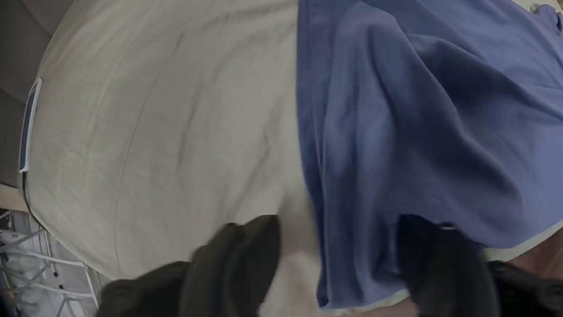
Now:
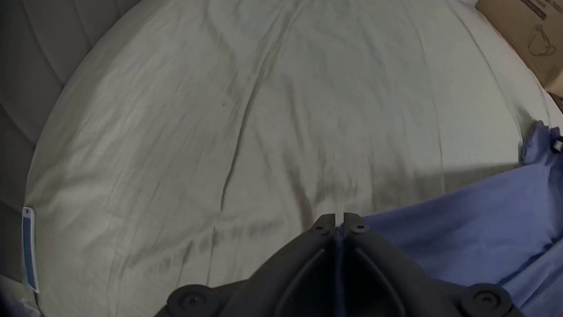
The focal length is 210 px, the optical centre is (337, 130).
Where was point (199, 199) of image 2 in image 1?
out of view
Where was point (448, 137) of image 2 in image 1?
out of view
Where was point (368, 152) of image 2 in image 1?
out of view
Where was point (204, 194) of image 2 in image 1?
out of view
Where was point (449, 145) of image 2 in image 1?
out of view
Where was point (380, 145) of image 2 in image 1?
out of view
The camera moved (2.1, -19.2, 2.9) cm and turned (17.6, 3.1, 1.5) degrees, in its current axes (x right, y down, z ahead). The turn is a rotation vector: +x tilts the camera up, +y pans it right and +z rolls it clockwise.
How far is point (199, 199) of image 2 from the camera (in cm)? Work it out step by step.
Same point in image 1: out of view, so can't triangulate
Depth by eye: about 17.7 cm
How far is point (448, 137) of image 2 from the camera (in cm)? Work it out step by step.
Same point in image 1: out of view, so can't triangulate
Depth by eye: about 27.9 cm
